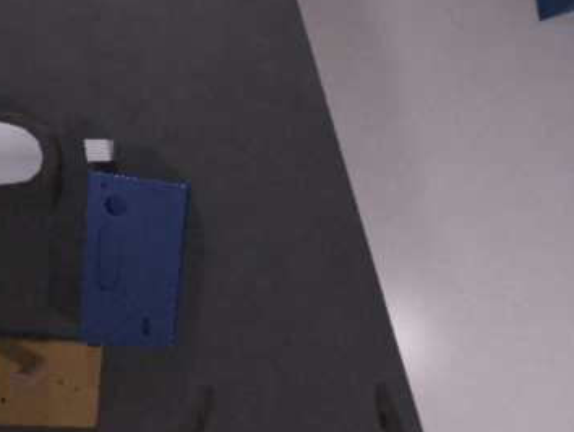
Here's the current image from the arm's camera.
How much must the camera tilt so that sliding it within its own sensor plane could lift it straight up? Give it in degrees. 81°
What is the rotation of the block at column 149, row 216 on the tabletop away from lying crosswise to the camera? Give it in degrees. 82°
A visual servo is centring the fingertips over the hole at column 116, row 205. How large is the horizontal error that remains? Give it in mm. 172 millimeters
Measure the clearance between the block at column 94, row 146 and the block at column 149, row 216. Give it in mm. 11 millimeters
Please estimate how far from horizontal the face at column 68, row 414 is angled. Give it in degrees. 0°
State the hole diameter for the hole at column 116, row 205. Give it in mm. 24 millimeters
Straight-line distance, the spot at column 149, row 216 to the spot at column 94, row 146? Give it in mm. 97 millimeters
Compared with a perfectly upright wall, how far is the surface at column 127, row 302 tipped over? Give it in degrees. 90°
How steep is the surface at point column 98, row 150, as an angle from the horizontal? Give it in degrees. 1°
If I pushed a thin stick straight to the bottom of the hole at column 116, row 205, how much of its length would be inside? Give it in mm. 15 millimeters
